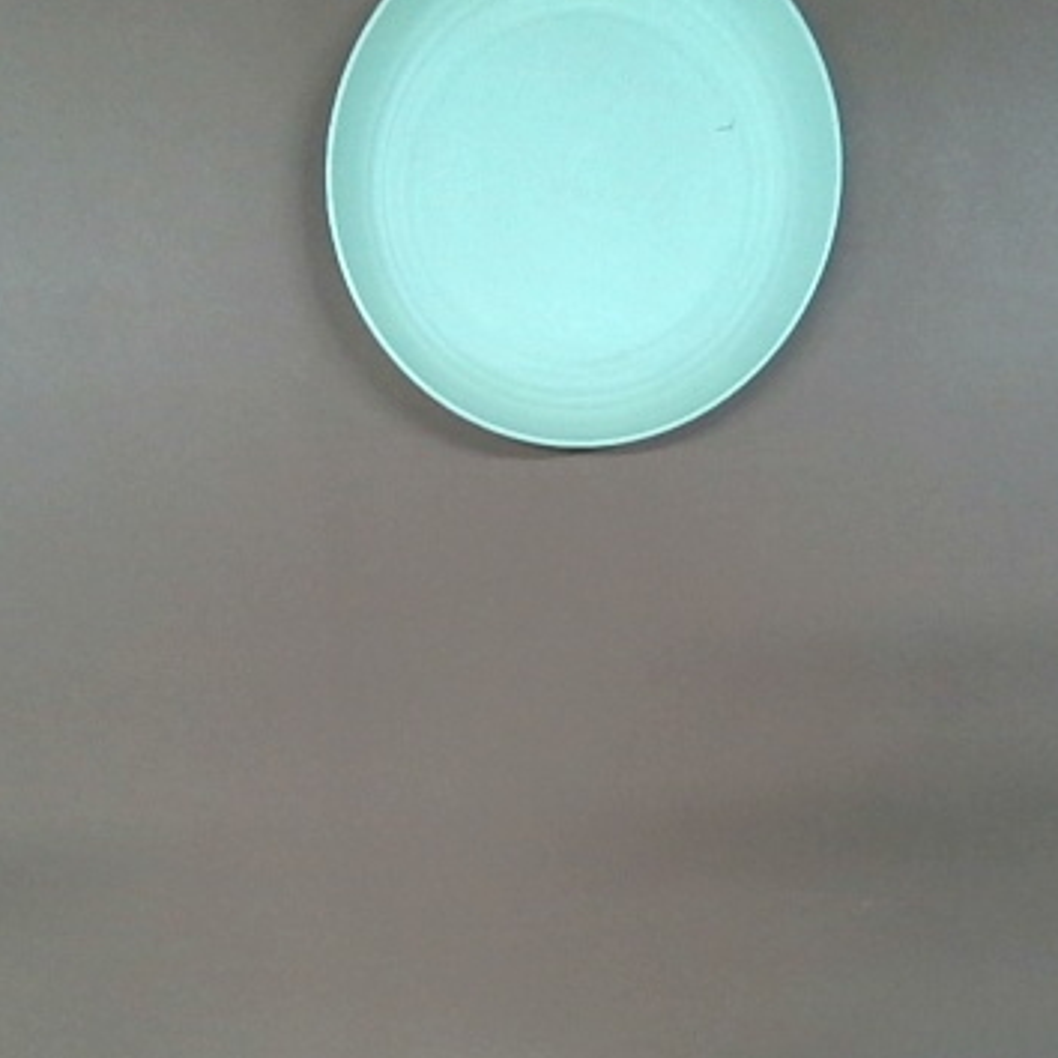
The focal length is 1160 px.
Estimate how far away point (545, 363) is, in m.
0.543
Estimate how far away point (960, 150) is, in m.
0.524
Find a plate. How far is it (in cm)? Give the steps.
Location: (584, 171)
Endpoints: (330, 213), (835, 213)
Size in pixels = 835 - 330 = 505 px
Physical size ≈ 22.7 cm
Distance from the camera = focal length * physical size / size in pixels = 1160 * 22.7 / 505 = 52.1 cm
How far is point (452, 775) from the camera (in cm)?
59.8
